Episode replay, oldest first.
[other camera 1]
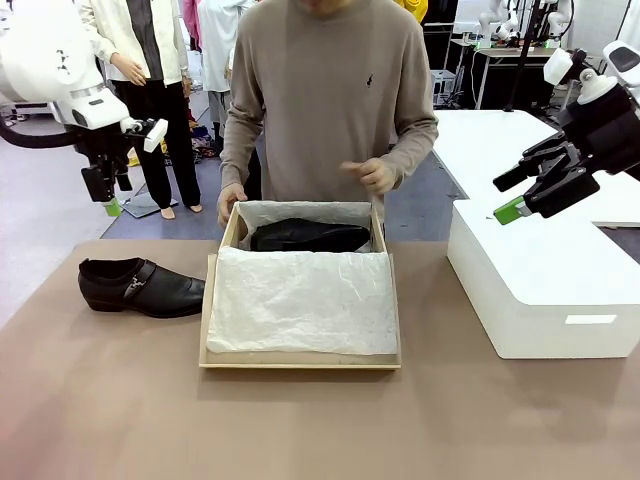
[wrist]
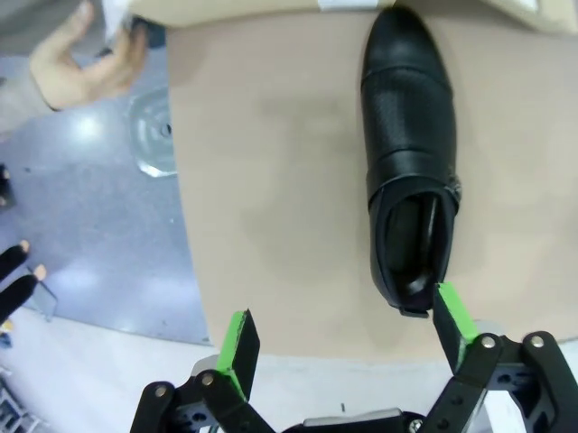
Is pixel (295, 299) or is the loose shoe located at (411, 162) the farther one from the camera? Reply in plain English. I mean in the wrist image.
Pixel (295, 299) is farther.
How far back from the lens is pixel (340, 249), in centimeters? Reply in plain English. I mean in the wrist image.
Pixel (340, 249) sits about 35.1 centimetres away.
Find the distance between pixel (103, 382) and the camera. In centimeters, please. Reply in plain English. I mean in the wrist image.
I'd say 200.1 centimetres.
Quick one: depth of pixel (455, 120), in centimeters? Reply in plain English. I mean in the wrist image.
Looks like 26.2 centimetres.
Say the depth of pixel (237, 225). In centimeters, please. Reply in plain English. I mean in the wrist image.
35.9 centimetres, roughly.
